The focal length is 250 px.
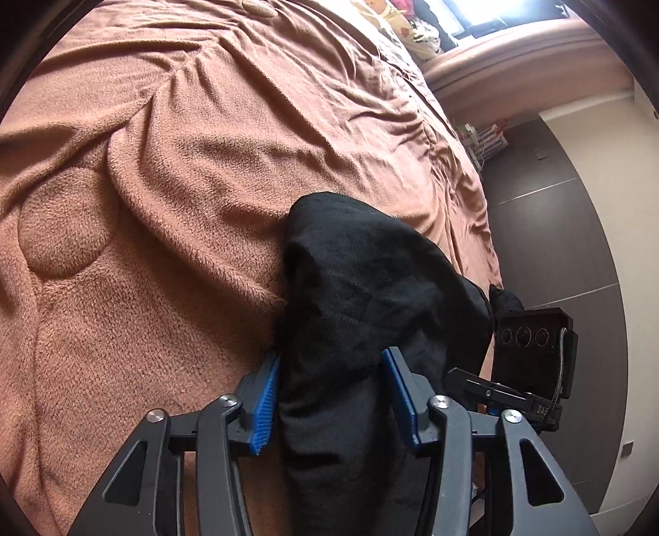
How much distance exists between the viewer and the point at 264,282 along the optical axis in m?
0.117

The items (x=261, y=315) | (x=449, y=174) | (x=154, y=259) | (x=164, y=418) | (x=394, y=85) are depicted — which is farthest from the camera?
(x=449, y=174)

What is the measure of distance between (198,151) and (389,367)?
0.140 m

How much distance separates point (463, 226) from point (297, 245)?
0.449 metres

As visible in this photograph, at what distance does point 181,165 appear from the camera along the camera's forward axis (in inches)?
3.73

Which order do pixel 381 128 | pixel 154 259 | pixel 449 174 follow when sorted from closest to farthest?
pixel 154 259
pixel 381 128
pixel 449 174

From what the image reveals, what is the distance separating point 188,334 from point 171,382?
0.021 metres

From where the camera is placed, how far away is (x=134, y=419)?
0.062 meters

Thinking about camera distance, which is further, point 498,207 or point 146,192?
point 498,207

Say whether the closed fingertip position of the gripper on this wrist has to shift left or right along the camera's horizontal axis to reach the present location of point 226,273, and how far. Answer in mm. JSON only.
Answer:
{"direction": "left", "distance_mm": 44}

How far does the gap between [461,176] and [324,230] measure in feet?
1.653

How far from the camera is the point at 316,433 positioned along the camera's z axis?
0.088m

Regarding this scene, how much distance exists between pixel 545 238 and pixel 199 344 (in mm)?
1683

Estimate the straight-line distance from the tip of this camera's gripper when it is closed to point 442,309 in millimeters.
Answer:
67

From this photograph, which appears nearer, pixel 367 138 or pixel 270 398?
pixel 270 398

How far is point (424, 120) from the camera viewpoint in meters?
0.409

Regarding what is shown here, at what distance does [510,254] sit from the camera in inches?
49.29

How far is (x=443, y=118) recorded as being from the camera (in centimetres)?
60.8

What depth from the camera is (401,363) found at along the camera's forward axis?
0.329 ft

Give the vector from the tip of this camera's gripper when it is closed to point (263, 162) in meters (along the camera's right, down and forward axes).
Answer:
(-0.039, -0.107, 0.002)

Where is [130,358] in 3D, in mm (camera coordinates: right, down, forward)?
(-73, 26, 68)

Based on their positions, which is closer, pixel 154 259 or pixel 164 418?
pixel 164 418

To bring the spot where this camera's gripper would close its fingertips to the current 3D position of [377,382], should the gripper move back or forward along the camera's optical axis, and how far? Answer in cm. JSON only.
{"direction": "back", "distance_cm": 2.2}

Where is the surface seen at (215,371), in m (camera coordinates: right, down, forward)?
(-0.047, 0.034, 0.091)

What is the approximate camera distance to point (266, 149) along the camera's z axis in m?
0.134

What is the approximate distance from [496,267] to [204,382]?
2.478 ft

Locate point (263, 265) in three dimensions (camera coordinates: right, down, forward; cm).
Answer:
(-3.2, -1.0, 11.8)
